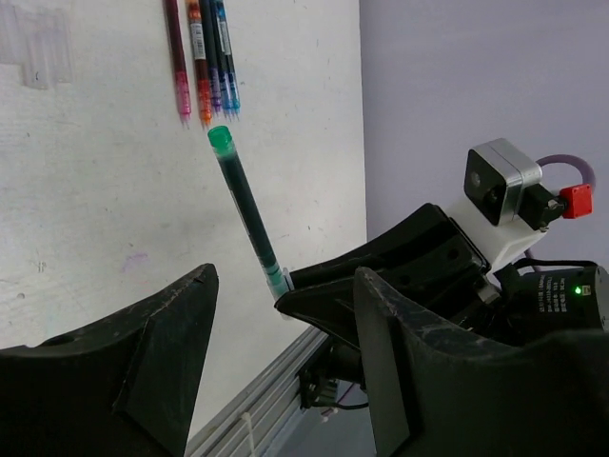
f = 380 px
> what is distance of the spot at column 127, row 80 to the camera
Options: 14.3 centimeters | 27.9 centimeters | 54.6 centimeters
27.9 centimeters
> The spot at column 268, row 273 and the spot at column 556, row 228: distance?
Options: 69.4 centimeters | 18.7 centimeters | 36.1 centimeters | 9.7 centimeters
69.4 centimeters
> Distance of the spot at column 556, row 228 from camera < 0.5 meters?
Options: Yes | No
No
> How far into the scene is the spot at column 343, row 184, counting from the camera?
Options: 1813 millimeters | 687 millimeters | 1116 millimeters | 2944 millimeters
687 millimeters
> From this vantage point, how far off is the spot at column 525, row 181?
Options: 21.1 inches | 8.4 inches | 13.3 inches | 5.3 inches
8.4 inches
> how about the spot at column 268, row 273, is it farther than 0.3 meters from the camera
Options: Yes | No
No
